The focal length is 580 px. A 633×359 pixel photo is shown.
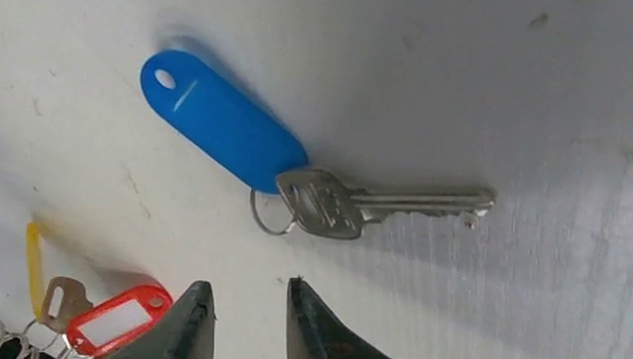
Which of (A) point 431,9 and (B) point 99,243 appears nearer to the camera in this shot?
(A) point 431,9

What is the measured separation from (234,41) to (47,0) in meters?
0.063

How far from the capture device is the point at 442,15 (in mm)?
105

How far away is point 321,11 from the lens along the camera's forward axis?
0.380 feet

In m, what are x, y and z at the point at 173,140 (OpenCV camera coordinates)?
(-0.042, -0.011, 0.164)

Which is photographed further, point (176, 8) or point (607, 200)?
point (176, 8)

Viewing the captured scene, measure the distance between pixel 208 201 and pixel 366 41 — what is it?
0.264 ft

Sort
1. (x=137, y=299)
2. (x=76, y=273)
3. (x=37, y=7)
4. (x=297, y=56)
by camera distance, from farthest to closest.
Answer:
(x=76, y=273), (x=137, y=299), (x=37, y=7), (x=297, y=56)

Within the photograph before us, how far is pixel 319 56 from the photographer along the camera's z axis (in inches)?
4.84

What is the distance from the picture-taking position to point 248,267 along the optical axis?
0.615ft

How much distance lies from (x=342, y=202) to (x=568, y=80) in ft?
0.189

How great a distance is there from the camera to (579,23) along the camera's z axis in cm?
9.6

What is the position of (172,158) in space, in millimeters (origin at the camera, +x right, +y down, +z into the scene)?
(-44, -6, 171)

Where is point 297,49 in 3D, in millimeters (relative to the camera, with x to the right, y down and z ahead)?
(-5, -27, 124)

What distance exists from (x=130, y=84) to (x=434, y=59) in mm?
88

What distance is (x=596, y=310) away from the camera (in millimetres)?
128

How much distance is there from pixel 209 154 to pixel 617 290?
0.321 feet

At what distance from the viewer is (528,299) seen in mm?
136

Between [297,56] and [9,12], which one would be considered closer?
[297,56]

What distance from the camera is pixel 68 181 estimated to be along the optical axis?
213 millimetres

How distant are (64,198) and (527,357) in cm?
17.8

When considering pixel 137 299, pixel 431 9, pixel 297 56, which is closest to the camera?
pixel 431 9

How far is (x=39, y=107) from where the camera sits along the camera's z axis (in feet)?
0.623
